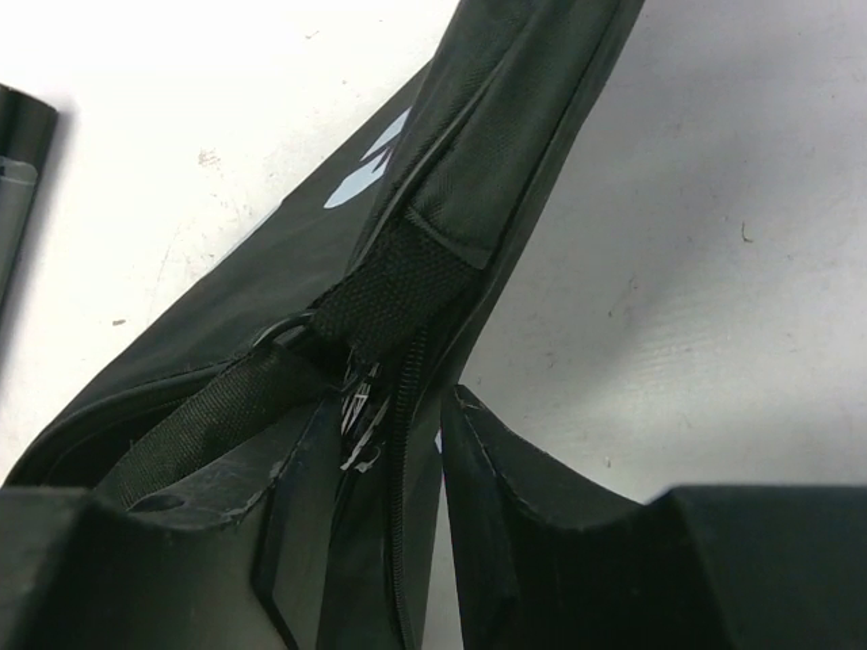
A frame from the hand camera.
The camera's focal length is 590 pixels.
Operator: is it lined up with the bag near (394, 276) within 0.67 in or not
Robot: no
Operator: What is the distance between the camera and the bag near (394, 276) (inches)?
Robot: The camera depth at the bag near (394, 276) is 4.6 in.
Operator: What left-right shift would put the TCP in line with the zipper near (407, 393) (inches)?
Robot: The side-to-side move that centers the gripper on the zipper near (407, 393) is 0.2 in right.
